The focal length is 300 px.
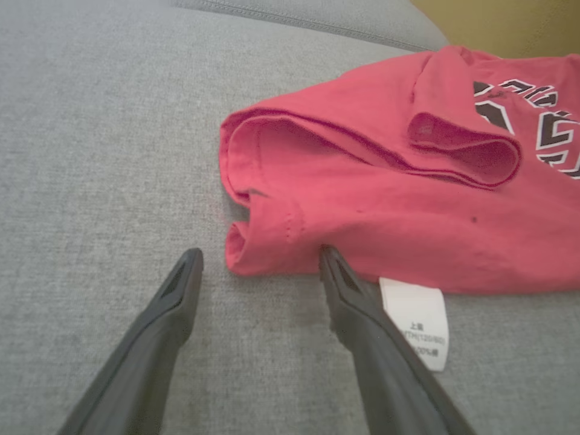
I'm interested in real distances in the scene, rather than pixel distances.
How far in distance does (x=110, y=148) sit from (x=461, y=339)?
0.168m

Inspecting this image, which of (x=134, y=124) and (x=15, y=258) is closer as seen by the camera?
(x=15, y=258)

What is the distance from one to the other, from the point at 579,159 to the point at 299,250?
0.223 meters

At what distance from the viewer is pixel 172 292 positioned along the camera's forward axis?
0.079 metres

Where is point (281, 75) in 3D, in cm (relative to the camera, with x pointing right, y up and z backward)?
(-0.6, 9.8, -20.8)

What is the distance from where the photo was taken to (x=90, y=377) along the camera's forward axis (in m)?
0.077

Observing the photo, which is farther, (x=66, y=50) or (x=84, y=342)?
(x=66, y=50)

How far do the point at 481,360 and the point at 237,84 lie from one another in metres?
0.188

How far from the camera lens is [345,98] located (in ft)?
0.564

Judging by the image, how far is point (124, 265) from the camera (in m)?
0.098

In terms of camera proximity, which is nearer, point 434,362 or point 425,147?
point 434,362

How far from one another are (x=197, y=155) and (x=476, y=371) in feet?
0.477

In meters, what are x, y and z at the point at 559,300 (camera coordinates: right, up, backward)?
(0.128, -0.040, -0.146)

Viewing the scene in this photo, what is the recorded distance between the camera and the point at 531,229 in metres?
0.152

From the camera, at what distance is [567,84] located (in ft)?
0.839

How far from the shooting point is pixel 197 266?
0.092m

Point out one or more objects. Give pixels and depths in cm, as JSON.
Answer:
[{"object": "white care label", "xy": [420, 327], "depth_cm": 11.1}]

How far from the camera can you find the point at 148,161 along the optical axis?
12.8 centimetres
